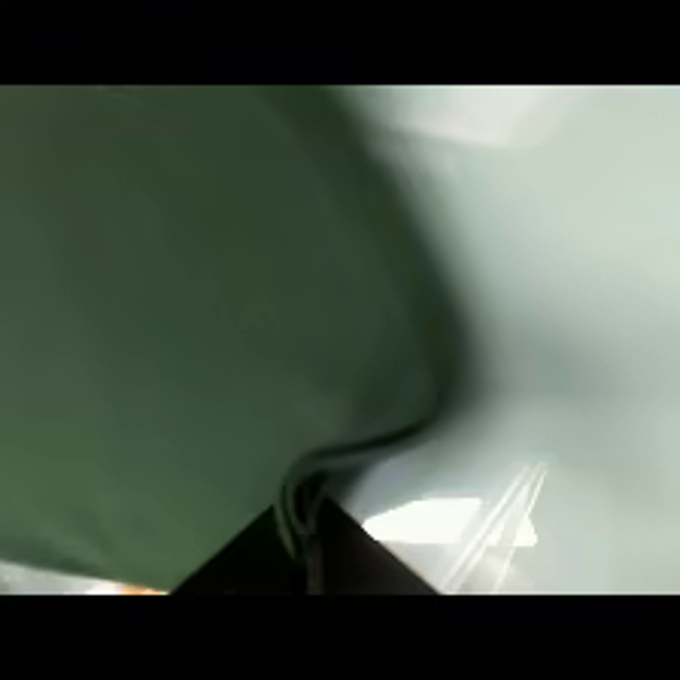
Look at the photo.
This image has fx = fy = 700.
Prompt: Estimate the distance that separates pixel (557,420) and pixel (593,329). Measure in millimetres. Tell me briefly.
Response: About 27 mm apart.

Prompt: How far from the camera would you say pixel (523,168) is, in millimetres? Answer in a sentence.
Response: Pixel (523,168) sits about 140 mm away.

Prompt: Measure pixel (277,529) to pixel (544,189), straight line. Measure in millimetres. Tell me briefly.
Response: About 95 mm.

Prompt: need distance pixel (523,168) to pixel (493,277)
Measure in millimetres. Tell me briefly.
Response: 26 mm or so.

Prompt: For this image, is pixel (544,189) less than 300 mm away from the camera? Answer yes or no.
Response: Yes

